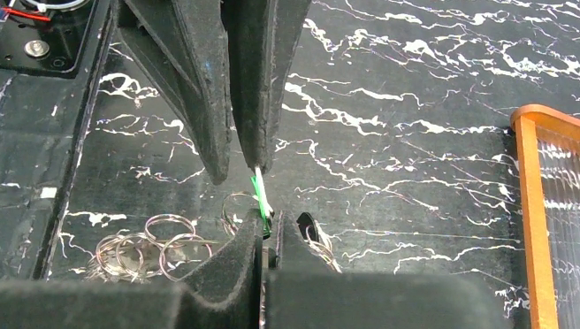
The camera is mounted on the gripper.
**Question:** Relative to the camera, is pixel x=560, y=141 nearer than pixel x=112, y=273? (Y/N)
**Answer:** N.

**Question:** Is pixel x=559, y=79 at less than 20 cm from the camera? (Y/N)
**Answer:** N.

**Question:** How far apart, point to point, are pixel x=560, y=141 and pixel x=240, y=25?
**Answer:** Around 44.5 cm.

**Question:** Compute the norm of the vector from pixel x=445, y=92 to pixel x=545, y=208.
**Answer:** Around 16.6 cm.

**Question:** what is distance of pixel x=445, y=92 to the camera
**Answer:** Around 45.6 cm.

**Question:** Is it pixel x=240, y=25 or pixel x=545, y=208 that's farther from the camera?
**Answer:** Pixel x=545, y=208.

